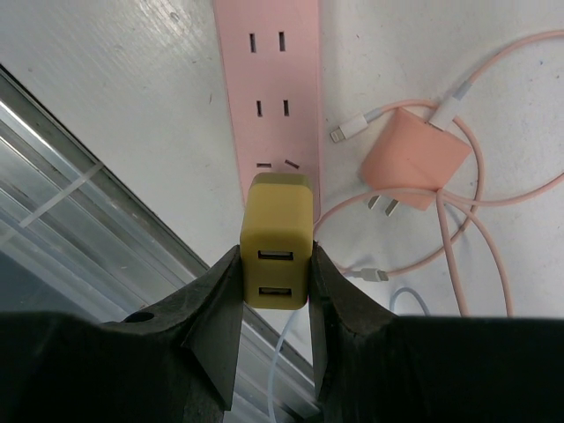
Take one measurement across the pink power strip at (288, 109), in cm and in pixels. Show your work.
Real size ≈ 4.3 cm
Opposite edges: (230, 111), (321, 108)
Apparent size = sqrt((321 - 230)^2 + (111 - 108)^2) = 91 px
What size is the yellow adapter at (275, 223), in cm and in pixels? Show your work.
Real size ≈ 5.6 cm
Opposite edges: (274, 307), (277, 174)
Apparent size = sqrt((277 - 274)^2 + (307 - 174)^2) = 133 px
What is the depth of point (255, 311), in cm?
27.1
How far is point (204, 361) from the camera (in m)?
0.070
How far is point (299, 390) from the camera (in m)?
0.326
